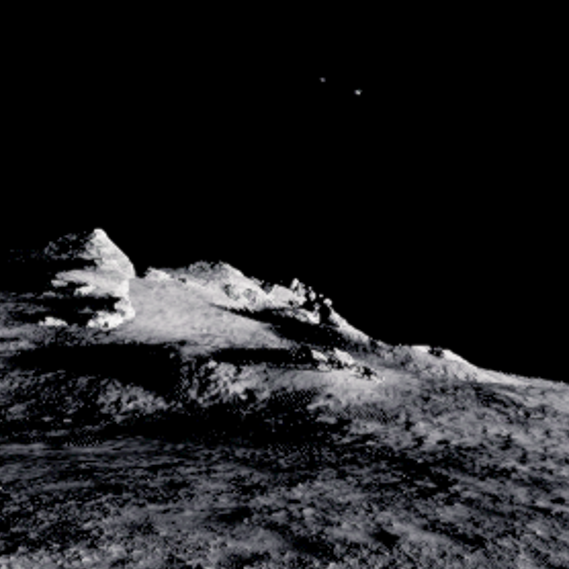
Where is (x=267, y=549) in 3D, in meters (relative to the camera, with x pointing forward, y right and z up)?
(6.20, -0.17, -2.69)

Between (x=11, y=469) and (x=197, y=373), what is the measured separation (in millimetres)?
24893

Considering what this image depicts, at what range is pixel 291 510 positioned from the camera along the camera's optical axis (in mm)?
8371

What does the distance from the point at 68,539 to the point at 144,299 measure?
227 feet

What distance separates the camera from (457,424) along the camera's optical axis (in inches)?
1105

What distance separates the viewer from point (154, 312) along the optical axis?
2705 inches

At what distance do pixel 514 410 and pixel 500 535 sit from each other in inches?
1152

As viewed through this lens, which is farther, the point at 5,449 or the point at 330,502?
the point at 5,449

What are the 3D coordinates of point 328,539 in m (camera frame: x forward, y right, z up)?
(6.82, 0.49, -2.85)

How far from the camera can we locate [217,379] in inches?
1390

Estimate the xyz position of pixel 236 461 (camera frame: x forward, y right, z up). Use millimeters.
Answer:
(14164, -1057, -4045)

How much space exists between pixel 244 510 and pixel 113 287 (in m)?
67.6

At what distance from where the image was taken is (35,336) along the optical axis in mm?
51046

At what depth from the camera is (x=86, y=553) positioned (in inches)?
222

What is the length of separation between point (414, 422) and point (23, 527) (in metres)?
22.9

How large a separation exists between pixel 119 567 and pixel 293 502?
416 cm

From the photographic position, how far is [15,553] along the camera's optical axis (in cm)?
549

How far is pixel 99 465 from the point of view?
12.1 m

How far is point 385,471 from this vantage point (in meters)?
13.7
